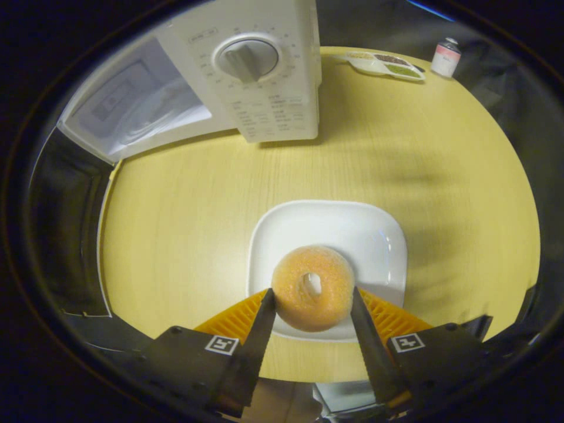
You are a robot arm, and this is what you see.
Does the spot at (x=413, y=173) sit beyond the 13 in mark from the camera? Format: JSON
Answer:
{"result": false}
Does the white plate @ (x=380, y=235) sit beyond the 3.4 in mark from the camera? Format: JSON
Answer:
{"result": true}
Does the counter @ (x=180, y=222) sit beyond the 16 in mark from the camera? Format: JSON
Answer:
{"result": false}
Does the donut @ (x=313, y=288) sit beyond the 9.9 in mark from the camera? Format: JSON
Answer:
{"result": false}
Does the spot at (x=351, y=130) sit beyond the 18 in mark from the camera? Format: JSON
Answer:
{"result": false}
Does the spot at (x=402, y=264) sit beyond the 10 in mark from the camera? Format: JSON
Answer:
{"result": false}
